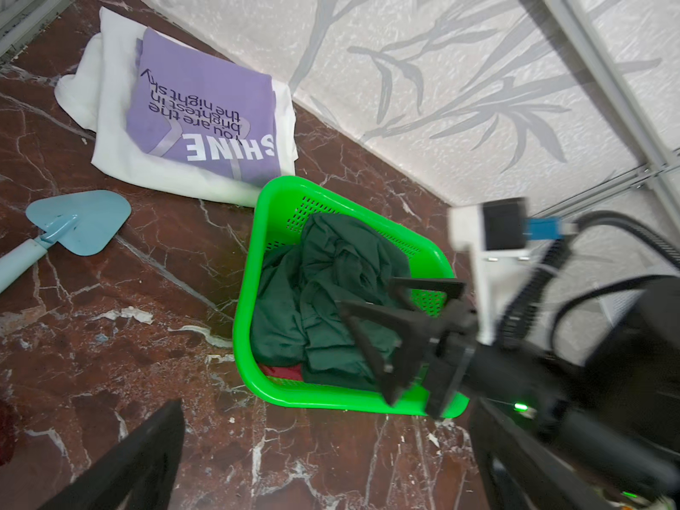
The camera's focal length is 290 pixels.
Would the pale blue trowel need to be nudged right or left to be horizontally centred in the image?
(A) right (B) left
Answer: A
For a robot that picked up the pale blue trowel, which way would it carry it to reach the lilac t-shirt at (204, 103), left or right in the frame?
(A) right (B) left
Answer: A
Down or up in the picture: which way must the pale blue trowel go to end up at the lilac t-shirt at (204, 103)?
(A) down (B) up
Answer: B
